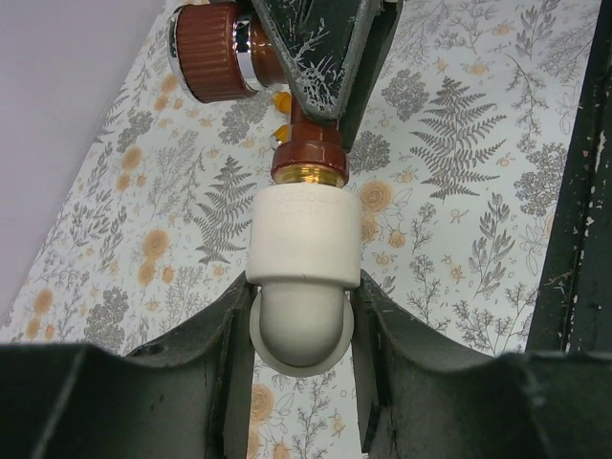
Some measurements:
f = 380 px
Query: Looking at the gripper camera image, is the white elbow fitting narrower than 0.02 m? True or false?
Result: False.
Query: Direction in the image for moving the white elbow fitting to the reddish-brown faucet? Answer up or down.
Result: Up.
